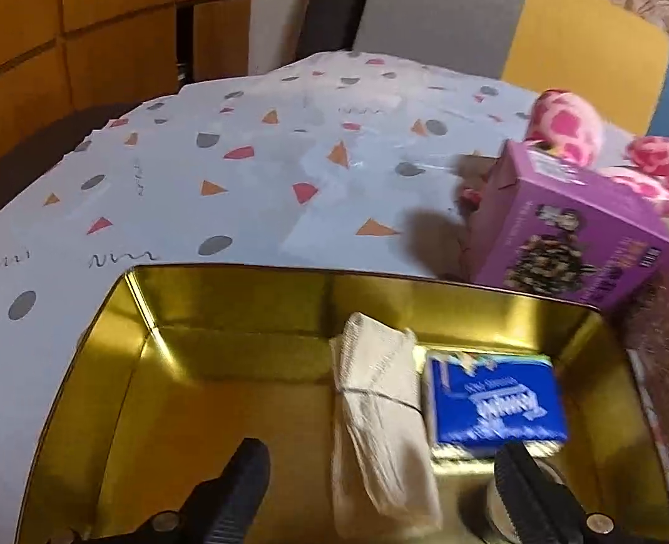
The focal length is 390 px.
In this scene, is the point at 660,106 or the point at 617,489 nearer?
the point at 617,489

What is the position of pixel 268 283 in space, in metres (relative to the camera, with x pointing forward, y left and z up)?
(0.199, 0.034, -0.005)

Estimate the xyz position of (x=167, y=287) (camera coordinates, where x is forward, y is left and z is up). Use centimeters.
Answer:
(20.2, 9.4, -0.5)

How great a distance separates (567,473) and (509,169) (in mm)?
177

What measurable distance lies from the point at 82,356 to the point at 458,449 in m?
0.184

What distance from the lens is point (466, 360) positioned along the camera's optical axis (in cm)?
18.3

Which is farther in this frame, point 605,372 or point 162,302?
point 162,302

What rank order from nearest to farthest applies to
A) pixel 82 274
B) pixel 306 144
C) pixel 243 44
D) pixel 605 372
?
1. pixel 605 372
2. pixel 82 274
3. pixel 306 144
4. pixel 243 44

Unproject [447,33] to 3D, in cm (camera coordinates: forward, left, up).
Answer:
(77.5, -24.4, 59.2)

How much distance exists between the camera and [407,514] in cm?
12.5

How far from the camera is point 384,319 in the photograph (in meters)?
0.208

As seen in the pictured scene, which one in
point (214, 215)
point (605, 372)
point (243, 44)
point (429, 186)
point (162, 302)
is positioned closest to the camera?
point (605, 372)

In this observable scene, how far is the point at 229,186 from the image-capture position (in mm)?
346

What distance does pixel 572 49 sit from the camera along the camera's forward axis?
0.661m

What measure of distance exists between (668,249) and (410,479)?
209 millimetres

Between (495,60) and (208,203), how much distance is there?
777 millimetres

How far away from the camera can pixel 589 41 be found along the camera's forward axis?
24.95 inches

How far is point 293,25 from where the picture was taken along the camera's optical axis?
45.33 inches

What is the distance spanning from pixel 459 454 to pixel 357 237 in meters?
0.179

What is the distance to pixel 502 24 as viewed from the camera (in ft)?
2.333

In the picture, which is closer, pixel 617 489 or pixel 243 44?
pixel 617 489

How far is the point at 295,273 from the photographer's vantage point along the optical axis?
19.4 centimetres

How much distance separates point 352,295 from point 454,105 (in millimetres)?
464
